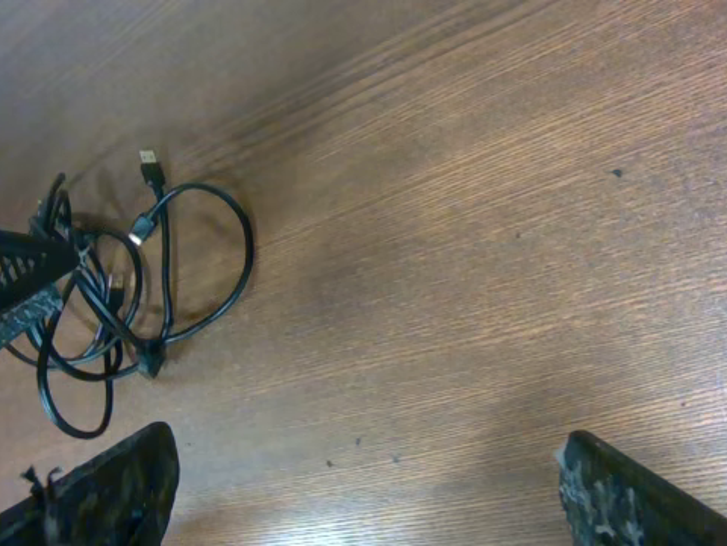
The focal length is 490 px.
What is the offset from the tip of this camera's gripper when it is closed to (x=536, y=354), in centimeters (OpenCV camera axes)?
(9.6, 1.1, 17.8)

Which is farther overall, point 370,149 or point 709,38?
point 370,149

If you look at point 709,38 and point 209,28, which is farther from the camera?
point 209,28

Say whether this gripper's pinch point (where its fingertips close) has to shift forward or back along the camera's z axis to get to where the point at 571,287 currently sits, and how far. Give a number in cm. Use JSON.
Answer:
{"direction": "forward", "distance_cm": 17.2}

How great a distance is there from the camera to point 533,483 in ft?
0.883

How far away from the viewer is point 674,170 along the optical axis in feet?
0.811

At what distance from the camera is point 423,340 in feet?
1.001

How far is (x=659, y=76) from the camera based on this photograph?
25.3 centimetres

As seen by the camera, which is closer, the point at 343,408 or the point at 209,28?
the point at 343,408

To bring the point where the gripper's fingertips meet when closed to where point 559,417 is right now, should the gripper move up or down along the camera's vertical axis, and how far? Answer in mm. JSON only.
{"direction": "down", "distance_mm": 44}

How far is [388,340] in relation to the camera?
1.038 feet

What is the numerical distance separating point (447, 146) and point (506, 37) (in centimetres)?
7.3

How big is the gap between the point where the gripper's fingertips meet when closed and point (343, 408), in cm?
24.0

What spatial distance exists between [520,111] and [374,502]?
0.844 ft

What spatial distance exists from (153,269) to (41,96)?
0.269 meters

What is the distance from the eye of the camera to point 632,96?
0.259m

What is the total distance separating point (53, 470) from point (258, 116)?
350 millimetres

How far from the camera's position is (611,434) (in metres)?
0.253

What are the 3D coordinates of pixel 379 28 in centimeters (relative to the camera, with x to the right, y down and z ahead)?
(1.1, -16.8, 33.6)

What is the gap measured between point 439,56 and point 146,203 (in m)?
0.281

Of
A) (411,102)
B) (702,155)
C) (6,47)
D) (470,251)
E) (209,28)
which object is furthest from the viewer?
(6,47)

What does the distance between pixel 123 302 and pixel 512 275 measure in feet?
1.111

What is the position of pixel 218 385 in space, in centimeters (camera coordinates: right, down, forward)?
(-11.1, 8.7, 38.0)

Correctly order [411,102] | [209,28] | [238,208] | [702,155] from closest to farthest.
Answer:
1. [702,155]
2. [411,102]
3. [238,208]
4. [209,28]

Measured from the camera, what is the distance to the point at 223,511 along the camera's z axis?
1.211 feet

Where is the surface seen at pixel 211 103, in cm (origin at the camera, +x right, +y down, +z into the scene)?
(-12.5, -14.0, 40.7)

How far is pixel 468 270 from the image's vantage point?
295 millimetres
